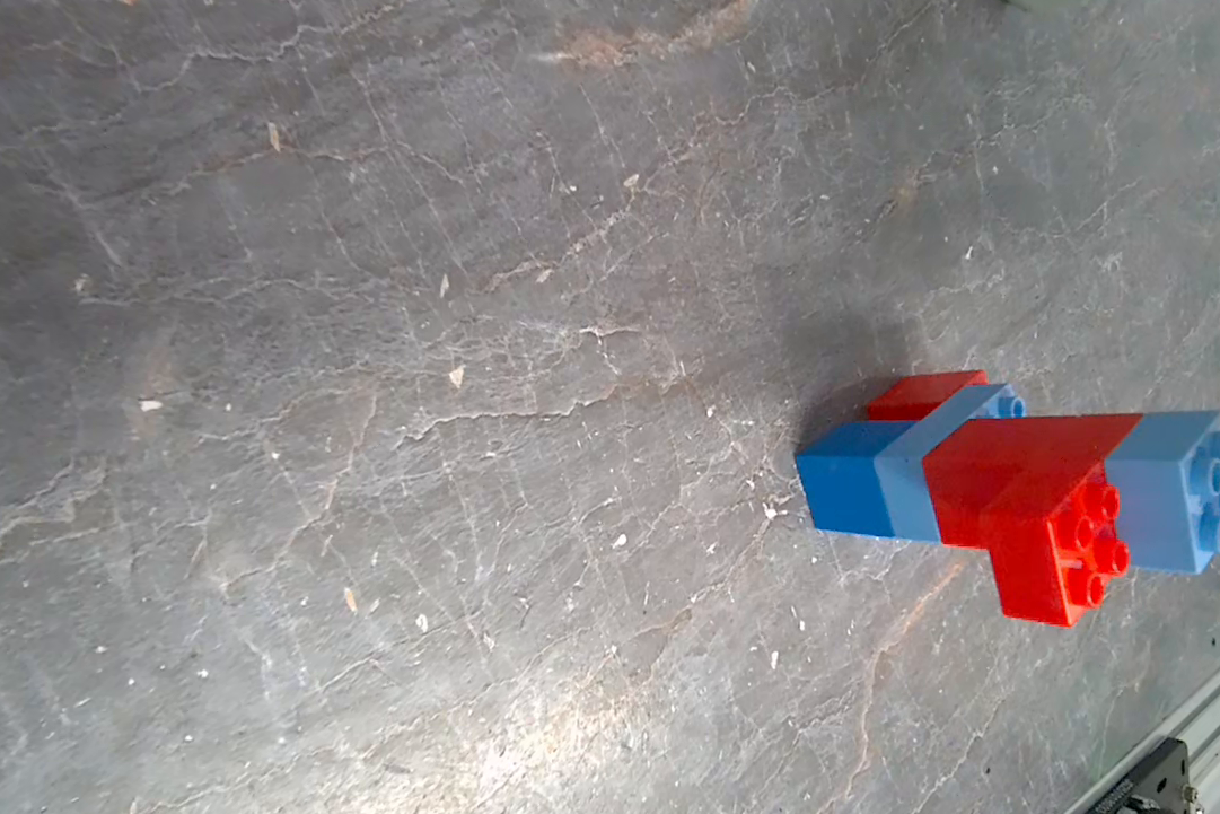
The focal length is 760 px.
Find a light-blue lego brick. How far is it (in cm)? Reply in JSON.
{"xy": [1176, 460], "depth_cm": 20.8}
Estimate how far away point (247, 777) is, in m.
0.190
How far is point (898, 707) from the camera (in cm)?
34.6
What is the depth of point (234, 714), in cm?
18.8
